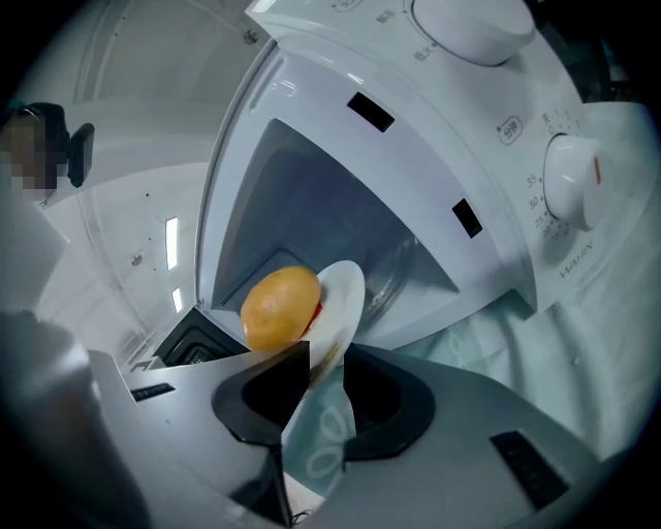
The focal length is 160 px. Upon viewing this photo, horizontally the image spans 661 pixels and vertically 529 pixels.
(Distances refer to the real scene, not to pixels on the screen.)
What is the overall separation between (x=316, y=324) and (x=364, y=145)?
0.454 feet

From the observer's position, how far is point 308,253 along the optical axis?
0.418m

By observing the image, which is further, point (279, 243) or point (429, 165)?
point (279, 243)

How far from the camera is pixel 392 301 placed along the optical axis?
0.512ft

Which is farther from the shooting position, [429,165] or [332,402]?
[332,402]

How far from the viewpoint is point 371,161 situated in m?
0.074

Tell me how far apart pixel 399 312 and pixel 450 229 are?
9.3 centimetres

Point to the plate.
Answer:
(346, 294)

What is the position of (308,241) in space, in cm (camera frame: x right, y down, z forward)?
(-4.8, -6.1, 39.8)

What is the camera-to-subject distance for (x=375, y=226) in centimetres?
33.2

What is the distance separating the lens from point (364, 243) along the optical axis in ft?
1.178

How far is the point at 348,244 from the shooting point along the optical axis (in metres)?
0.373

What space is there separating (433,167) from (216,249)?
184 mm

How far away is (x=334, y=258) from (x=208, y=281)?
0.292 metres

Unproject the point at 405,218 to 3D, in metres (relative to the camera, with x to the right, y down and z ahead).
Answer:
(0.047, -0.028, 0.086)

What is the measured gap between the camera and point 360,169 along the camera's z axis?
0.078 metres

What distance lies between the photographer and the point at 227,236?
0.129 metres

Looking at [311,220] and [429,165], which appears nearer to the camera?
[429,165]
